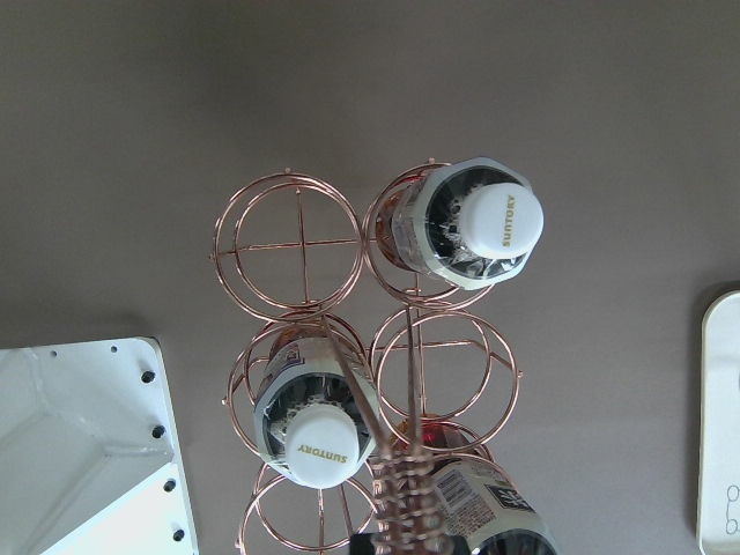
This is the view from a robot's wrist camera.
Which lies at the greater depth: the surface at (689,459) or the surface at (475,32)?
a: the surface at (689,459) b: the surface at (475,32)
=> a
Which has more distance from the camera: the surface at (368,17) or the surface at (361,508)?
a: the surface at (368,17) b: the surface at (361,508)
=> b
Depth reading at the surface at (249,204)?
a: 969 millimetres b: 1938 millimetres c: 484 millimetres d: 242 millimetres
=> c
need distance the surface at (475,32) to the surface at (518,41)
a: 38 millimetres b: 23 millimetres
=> a
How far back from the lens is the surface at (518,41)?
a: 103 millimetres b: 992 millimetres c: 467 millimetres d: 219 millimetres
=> c
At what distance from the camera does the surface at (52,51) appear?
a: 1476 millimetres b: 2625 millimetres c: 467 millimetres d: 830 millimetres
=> c
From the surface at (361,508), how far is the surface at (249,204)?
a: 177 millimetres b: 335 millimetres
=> b
